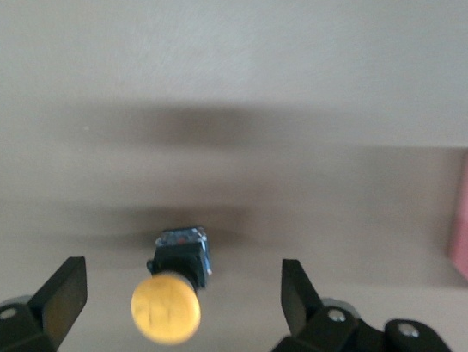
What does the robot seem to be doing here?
It seems to be lining up its open gripper with the small yellow-topped object, perhaps to press it or pick it up.
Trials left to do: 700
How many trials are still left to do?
There are 700 trials left to do.
Say whether the yellow button at (169, 300) is less than 15mm from the pincer tips.
no
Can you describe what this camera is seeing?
Two black gripper fingers reach in from the bottom of the view over a plain, light grey surface. Between them is a small object with a round yellow top and a dark body with a blue part behind it. A bit of something pink shows at the right edge, and soft shadows fall across the surface.
